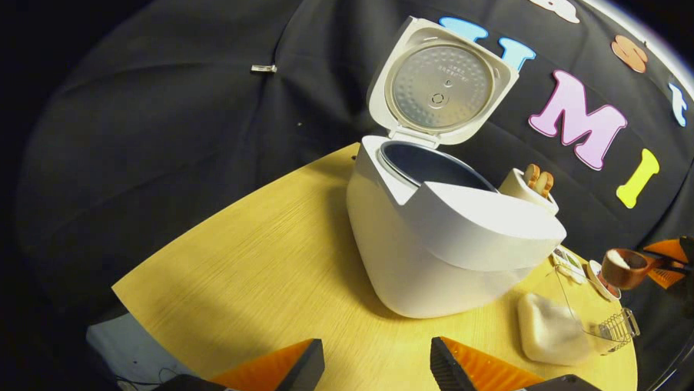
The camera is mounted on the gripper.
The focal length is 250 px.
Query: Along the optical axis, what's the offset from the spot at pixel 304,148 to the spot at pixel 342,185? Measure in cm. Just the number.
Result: -35.8
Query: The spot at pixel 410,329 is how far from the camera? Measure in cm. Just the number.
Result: 26.0
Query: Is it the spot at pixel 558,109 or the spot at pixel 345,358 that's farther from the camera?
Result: spot at pixel 558,109
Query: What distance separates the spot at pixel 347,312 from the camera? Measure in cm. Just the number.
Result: 26.9
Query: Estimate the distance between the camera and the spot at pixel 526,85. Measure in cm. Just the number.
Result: 55.7
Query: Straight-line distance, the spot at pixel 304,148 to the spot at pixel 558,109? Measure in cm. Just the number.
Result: 91.8
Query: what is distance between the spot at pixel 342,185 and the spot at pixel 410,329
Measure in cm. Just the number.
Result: 37.2
